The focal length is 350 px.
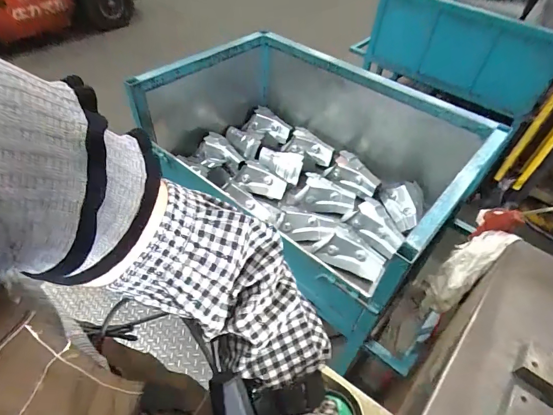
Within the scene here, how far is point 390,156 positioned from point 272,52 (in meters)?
0.67

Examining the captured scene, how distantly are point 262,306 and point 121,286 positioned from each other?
0.11m

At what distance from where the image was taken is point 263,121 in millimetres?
1533

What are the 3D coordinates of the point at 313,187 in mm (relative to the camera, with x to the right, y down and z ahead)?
(133, -72, 1260)

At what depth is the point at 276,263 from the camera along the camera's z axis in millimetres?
281

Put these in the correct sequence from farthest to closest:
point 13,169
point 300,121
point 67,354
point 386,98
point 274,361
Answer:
point 300,121, point 386,98, point 274,361, point 67,354, point 13,169

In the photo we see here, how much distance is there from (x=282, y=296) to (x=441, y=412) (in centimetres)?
34.5

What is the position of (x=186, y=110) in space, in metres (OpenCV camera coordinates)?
(-0.344, -0.369, 1.317)

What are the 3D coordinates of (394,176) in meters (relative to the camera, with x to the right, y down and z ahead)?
(0.543, -0.143, 1.589)

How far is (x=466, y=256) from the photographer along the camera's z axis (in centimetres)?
70.4

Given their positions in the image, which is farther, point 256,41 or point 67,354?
point 256,41

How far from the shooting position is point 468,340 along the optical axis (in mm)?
526

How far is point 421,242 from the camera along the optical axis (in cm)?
70.4

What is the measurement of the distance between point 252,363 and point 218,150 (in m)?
1.16

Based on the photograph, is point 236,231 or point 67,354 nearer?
point 67,354

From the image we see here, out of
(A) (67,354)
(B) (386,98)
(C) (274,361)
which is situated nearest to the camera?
(A) (67,354)

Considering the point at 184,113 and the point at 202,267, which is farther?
the point at 184,113

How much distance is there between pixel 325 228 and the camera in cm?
117.5

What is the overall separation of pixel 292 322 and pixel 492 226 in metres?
0.60

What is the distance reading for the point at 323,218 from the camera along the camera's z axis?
1206mm

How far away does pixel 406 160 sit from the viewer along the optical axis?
1.50 meters

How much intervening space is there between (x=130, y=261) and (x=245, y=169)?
3.687 ft

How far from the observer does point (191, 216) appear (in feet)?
0.80
